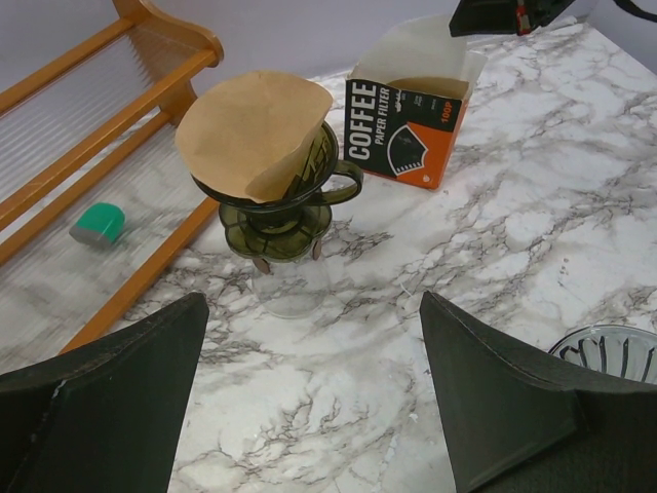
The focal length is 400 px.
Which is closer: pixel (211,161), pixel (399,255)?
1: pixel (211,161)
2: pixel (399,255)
1
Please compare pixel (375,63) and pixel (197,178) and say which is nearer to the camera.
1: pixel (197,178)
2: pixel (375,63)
1
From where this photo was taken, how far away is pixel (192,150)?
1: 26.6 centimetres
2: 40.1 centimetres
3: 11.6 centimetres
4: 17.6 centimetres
1
